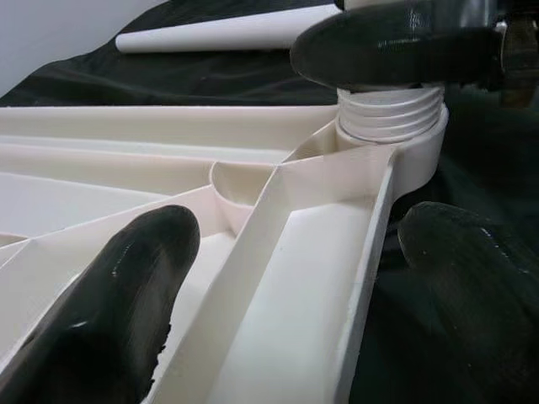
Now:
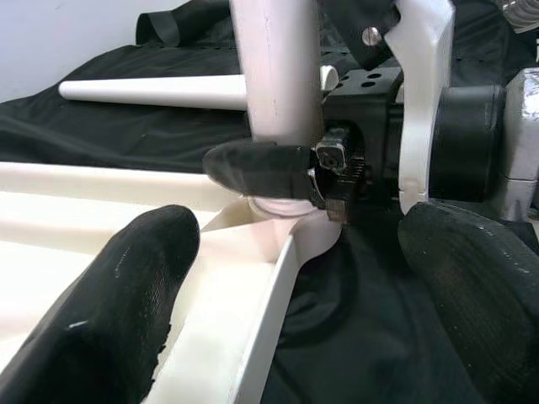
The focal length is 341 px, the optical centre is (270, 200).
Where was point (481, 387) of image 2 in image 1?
on the gripper
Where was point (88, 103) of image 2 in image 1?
[145, 54]
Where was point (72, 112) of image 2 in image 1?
[130, 62]
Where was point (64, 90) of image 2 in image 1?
[121, 42]
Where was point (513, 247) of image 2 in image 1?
on the gripper
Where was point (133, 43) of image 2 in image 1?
out of view
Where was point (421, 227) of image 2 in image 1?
on the gripper
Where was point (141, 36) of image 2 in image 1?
out of view
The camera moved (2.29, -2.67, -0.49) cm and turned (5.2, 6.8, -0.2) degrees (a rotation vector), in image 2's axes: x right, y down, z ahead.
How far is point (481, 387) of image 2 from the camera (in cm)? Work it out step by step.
Match in image 1: it moves with the camera, so can't triangulate
Estimated depth ≈ 6.5 cm
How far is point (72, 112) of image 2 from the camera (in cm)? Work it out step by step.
Match in image 1: (130, 62)
Lens distortion: small
With the camera's turn undone = (130, 62) rotated by (-5.2, -6.8, 0.2) degrees = (86, 90)
Parallax in y = 90 - 112 = -22 px
Pixels from centre = 90 - 200 = -110 px
Depth = (focal length * move down - pixels from centre * move ahead) / parallax = (341 * (-2.67) - (-110) * (-0.49)) / (-22) = (-910.47 - 53.9) / (-22) = -964.37 / (-22) = 43.8 cm
